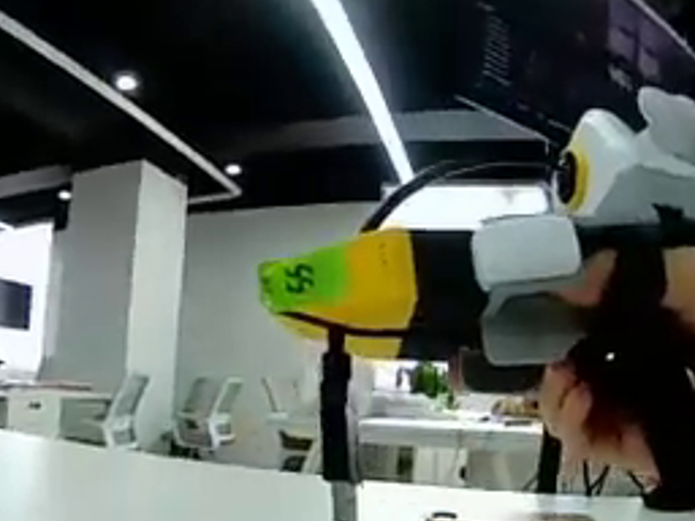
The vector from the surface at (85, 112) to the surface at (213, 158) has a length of 1.2 m.
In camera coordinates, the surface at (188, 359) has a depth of 5.3 m.
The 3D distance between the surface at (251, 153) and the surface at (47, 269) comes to 2.7 m.
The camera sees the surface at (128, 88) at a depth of 3.4 m.
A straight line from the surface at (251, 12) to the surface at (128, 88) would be 1.0 m long.
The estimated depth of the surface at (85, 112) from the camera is 3.9 m.
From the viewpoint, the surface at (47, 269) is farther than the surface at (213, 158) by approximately 0.8 m.
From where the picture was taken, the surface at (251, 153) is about 4.6 m away.
